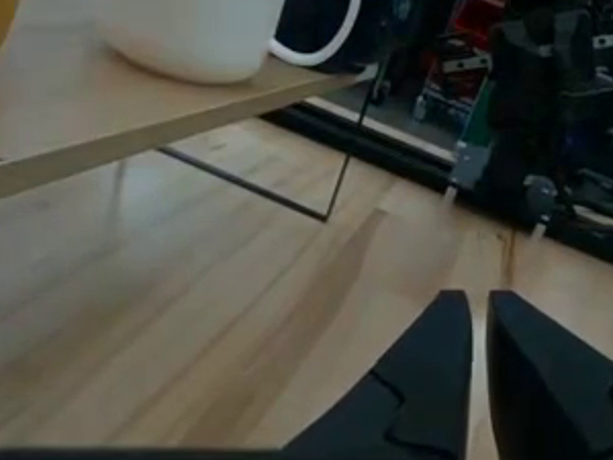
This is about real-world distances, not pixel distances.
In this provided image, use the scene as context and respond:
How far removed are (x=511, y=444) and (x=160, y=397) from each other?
28.9 cm

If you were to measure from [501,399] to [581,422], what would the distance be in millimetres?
31

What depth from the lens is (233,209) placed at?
56.9 cm

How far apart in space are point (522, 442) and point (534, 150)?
66.6 cm

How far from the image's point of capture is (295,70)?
0.421 meters

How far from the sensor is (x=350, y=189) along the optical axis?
69.0 centimetres

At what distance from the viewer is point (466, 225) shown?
2.224 ft

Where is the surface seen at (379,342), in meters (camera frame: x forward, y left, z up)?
(0.445, -0.050, -0.075)

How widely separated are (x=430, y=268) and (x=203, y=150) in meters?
0.252

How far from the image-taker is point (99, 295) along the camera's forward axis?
41.7cm

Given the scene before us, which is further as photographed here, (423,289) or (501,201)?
(501,201)

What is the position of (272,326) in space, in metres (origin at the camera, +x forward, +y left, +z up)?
(0.433, 0.019, -0.061)

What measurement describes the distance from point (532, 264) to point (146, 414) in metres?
0.420

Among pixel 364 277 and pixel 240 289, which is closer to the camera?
pixel 240 289

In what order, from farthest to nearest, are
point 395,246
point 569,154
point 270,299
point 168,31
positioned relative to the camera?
point 569,154 > point 395,246 > point 270,299 > point 168,31

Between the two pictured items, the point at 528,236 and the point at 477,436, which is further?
the point at 528,236

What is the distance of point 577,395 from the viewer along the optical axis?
0.067 metres

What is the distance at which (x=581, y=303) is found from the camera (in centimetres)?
57.9

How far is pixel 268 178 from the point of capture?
2.138ft

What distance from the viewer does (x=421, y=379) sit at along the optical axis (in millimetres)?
73

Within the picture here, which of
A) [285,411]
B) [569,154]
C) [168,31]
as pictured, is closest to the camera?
[168,31]

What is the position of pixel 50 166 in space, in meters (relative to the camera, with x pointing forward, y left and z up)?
(0.228, 0.080, 0.020)

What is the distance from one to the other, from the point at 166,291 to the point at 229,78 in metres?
0.161
